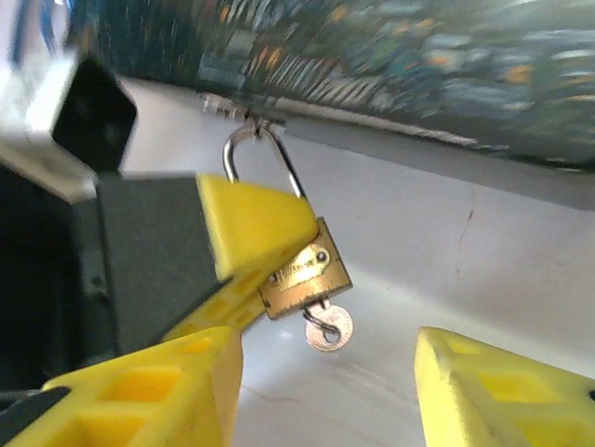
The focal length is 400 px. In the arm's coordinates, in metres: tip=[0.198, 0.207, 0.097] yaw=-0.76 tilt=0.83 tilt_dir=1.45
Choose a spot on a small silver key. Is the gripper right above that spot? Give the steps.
Small silver key: pixel (328, 329)
Spot straight below the gripper: (442, 314)
Gap right in the picture ≈ -0.024 m
Gap up in the picture ≈ -0.002 m
Picture right, in the arm's axes = (cos(yaw), sin(yaw)) = (cos(-0.76), sin(-0.76)) = (0.725, -0.689)
Picture up, in the arm's axes = (-sin(yaw), cos(yaw)) = (0.689, 0.725)
Move = gap right × picture right + gap up × picture up = -0.024 × (0.725, -0.689) + (-0.002) × (0.689, 0.725) = (-0.019, 0.015) m
Goal = tip + move = (0.198, 0.207) + (-0.019, 0.015) = (0.179, 0.222) m
Distance to move = √((-0.019)² + 0.015²) = 0.024 m
Lined up (within 0.02 m)? 0.024 ≥ 0.02, so no
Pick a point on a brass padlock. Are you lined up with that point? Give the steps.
Brass padlock: pixel (315, 276)
Spot straight below the gripper: (442, 314)
Gap right in the picture ≈ -0.023 m
Gap up in the picture ≈ 0.015 m
Picture right, in the arm's axes = (cos(yaw), sin(yaw)) = (cos(-0.76), sin(-0.76)) = (0.725, -0.689)
Picture up, in the arm's axes = (-sin(yaw), cos(yaw)) = (0.689, 0.725)
Move = gap right × picture right + gap up × picture up = -0.023 × (0.725, -0.689) + 0.015 × (0.689, 0.725) = (-0.006, 0.027) m
Goal = tip + move = (0.198, 0.207) + (-0.006, 0.027) = (0.192, 0.234) m
Distance to move = √((-0.006)² + 0.027²) = 0.028 m
Lined up (within 0.02 m)? 0.028 ≥ 0.02, so no
